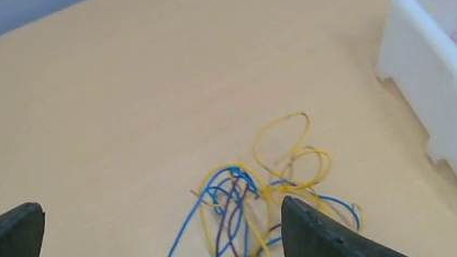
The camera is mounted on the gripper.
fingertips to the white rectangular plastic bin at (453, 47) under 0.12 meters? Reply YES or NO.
NO.
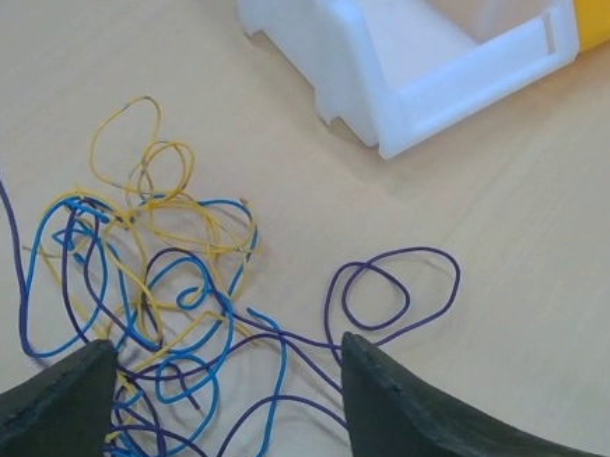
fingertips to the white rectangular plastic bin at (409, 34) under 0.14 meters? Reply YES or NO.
NO.
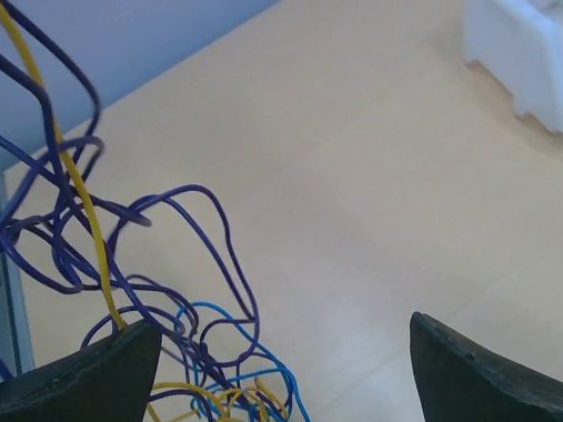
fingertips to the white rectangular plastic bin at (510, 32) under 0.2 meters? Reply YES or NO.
NO.
